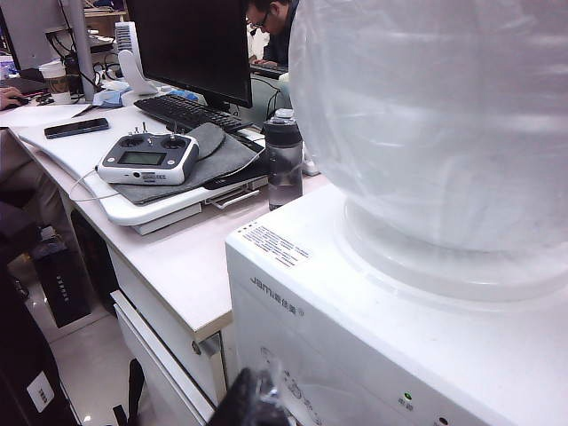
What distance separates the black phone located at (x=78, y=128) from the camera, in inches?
45.0 in.
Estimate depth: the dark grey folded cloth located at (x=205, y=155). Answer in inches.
35.0 in.
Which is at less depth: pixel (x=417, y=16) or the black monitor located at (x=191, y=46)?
Pixel (x=417, y=16).
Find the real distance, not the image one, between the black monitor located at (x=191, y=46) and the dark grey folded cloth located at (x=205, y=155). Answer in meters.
0.367 m.
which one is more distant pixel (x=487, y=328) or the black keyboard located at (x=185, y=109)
The black keyboard located at (x=185, y=109).
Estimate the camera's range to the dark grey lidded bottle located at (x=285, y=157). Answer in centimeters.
75.2 cm.
